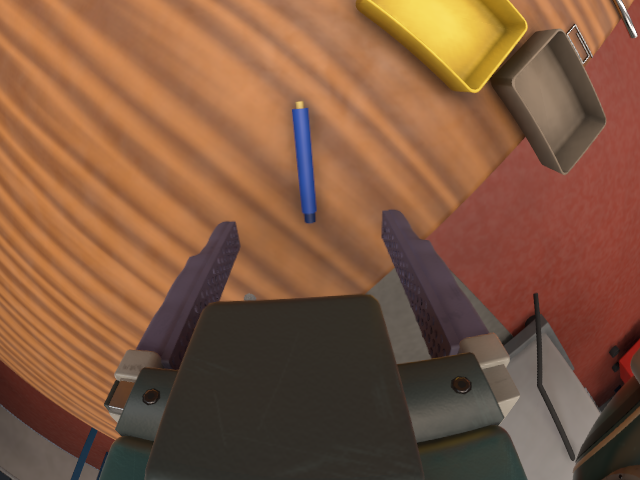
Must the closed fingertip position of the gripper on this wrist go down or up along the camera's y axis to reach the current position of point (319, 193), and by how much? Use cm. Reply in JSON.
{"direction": "up", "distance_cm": 4.3}

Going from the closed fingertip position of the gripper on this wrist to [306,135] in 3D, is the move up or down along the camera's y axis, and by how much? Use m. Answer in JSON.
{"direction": "up", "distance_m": 0.094}

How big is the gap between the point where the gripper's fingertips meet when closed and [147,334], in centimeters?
10.4

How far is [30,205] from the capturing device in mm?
304

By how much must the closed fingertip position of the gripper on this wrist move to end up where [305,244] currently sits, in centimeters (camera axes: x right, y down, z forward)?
(-1.1, 1.2, 18.2)

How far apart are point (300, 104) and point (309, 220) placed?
0.121 meters

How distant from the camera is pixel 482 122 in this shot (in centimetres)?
28.7

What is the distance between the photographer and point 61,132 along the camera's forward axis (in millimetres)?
265

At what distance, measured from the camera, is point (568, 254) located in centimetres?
130.4

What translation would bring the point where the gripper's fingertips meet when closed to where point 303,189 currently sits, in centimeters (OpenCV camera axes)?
(-1.1, -4.5, 13.6)

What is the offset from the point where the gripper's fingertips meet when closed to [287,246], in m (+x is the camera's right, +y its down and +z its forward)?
(-0.032, 0.014, 0.183)

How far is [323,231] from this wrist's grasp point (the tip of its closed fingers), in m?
0.176

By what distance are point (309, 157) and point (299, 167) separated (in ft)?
0.047

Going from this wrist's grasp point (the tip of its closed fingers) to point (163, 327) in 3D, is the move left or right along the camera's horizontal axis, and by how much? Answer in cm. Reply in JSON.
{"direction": "left", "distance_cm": 4.6}

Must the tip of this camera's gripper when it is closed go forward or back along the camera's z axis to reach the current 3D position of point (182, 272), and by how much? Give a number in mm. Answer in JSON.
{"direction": "back", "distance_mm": 50}

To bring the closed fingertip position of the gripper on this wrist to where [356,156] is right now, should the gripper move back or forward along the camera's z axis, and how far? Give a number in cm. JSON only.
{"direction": "forward", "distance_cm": 13.6}

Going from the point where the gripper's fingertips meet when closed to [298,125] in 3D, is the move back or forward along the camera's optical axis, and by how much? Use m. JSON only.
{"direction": "forward", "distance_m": 0.105}

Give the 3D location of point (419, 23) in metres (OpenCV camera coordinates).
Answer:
(0.099, -0.215, 0.237)

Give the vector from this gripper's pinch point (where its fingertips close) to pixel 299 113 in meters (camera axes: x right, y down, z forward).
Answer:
(-0.013, -0.112, 0.099)
